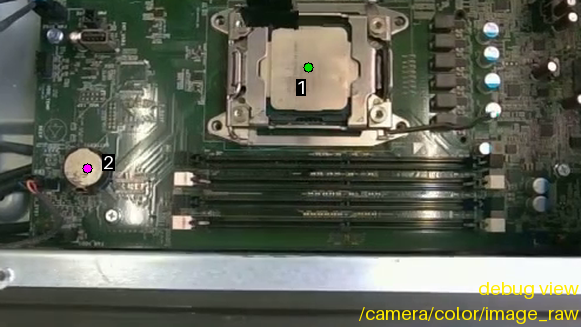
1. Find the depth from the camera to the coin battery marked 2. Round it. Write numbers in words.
twenty-four centimetres
